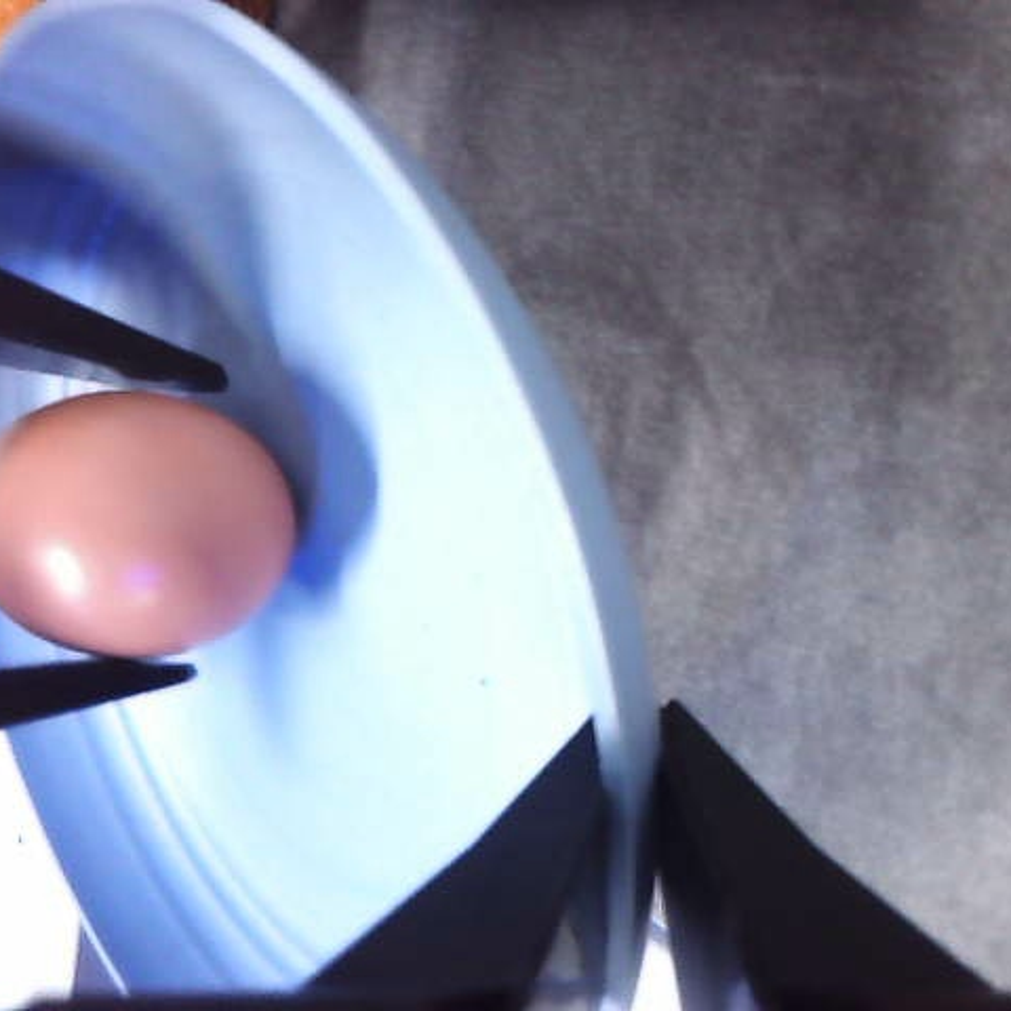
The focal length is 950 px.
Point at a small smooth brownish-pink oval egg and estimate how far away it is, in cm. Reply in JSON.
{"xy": [129, 521], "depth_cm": 14.5}
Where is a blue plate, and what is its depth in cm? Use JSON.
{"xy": [163, 167], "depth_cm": 15.7}
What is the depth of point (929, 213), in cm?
18.0
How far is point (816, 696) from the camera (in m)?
0.20
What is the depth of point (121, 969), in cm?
19.2
